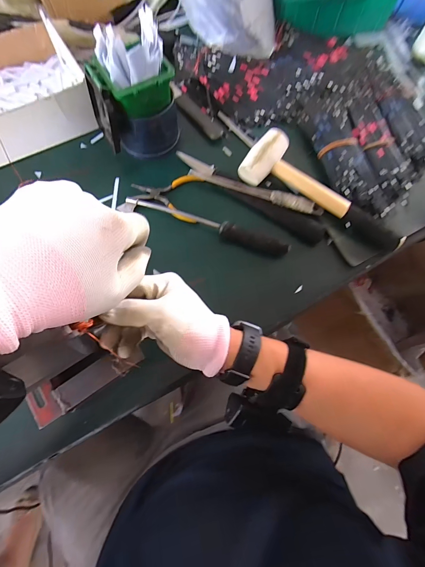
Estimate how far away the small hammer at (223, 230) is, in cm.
41.6
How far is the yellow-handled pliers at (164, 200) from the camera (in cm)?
44.5
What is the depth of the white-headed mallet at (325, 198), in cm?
41.6
